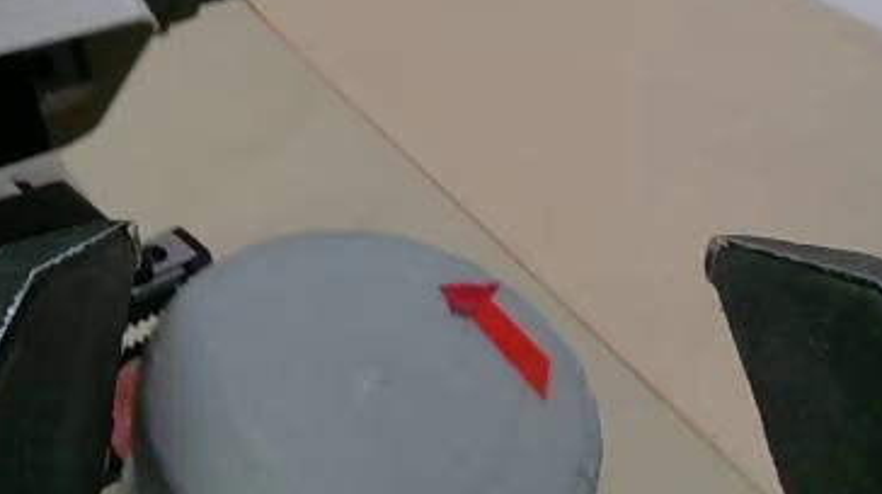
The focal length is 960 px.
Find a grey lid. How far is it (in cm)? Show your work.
Position in the image: (354, 470)
Opposite edges: (140, 404), (598, 473)
Apparent size = sqrt((598 - 140)^2 + (473 - 404)^2) = 463 px
Real size ≈ 4.6 cm
Depth = focal length * real size / apparent size = 960 * 4.6 / 463 = 9.5 cm
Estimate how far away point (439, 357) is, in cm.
10.3
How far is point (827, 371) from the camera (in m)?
0.080
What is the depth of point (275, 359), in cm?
10.1
